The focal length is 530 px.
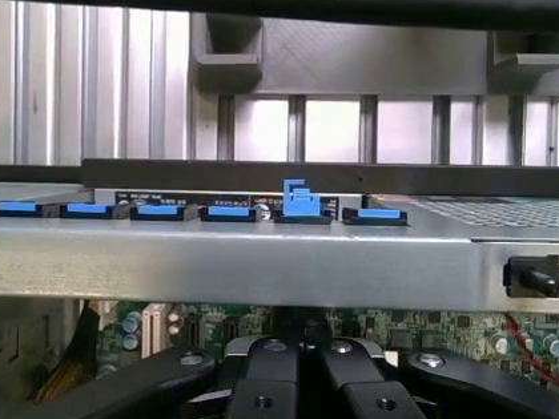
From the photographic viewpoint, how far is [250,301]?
12.4cm

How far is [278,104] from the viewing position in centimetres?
29.2

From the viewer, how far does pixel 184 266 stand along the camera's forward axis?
4.86 inches

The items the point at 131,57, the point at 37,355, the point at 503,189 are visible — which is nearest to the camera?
the point at 37,355

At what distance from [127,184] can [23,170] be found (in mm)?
69

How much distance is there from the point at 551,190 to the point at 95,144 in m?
0.248

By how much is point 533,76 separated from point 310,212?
188mm

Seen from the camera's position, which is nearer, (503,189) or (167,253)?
(167,253)

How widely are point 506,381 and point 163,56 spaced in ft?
0.814

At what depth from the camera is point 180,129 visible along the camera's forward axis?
0.295m

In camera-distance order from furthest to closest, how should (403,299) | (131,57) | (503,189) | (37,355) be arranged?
(131,57) → (503,189) → (37,355) → (403,299)

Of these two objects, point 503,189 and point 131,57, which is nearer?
point 503,189

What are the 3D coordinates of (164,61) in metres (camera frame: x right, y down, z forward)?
(-0.066, -0.085, 0.292)

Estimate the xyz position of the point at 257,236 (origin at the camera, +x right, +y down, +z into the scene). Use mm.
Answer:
(-5, 6, 123)

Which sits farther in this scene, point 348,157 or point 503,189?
point 348,157

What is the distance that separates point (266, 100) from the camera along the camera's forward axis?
292 mm

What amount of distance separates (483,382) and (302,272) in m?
0.043

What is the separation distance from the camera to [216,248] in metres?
0.123

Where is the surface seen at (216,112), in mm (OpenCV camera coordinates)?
(-36, -55, 294)

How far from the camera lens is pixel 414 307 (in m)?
0.123

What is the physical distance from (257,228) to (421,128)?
187 mm

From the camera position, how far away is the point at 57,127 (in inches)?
11.69

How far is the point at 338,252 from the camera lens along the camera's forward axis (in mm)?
122
